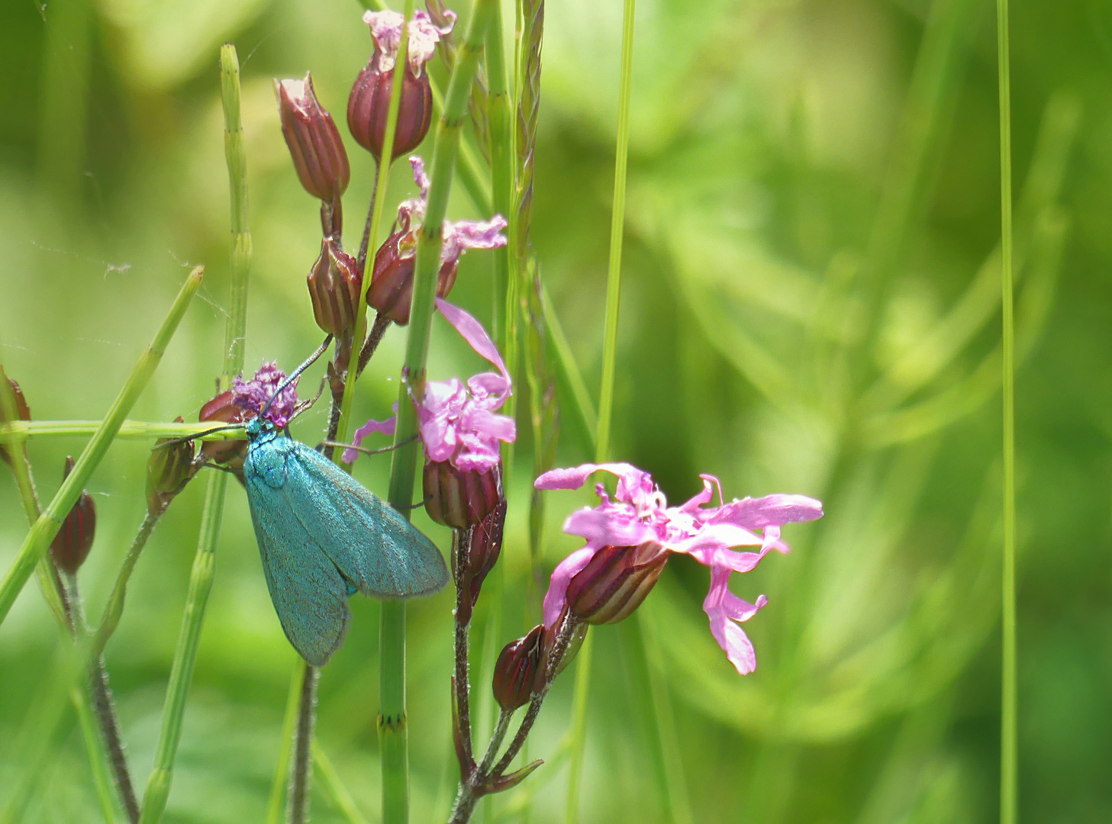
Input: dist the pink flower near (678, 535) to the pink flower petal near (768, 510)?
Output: 0.5 cm.
